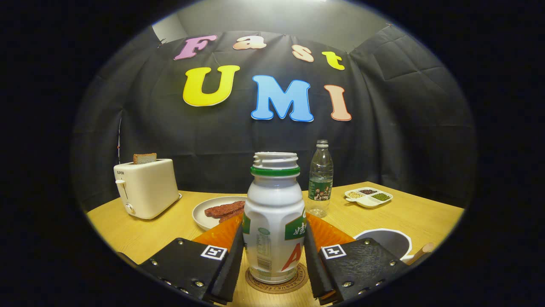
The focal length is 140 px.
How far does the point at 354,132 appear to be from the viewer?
75.8 centimetres

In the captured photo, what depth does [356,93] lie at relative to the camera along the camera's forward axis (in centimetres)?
73.6

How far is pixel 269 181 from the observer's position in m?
0.094

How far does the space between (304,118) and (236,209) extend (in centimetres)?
59.5

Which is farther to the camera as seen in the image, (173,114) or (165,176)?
(173,114)

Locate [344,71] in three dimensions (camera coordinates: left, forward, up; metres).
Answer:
(-0.487, 0.732, 0.729)

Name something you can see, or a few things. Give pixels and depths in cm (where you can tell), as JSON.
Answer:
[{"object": "plate", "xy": [204, 221], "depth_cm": 24.1}, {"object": "white bottle", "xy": [275, 221], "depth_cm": 8.7}, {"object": "round coaster", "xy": [277, 288]}, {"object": "clear water bottle", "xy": [320, 179]}, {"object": "cup", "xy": [385, 241]}, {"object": "wooden handle", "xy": [421, 252]}]

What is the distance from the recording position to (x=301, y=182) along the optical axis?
704mm

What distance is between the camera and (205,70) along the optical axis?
554 mm

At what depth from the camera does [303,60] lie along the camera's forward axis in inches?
26.68

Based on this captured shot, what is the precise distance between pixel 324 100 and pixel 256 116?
0.403 m

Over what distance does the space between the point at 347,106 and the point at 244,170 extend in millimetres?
742

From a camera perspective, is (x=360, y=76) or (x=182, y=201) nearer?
(x=182, y=201)

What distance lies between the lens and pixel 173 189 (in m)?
0.324

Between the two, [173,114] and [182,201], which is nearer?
[182,201]

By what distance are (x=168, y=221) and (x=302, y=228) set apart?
30.5 centimetres

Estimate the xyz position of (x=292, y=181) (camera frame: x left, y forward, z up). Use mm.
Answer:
(-11, 100, -19)

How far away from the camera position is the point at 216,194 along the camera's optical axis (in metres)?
0.471
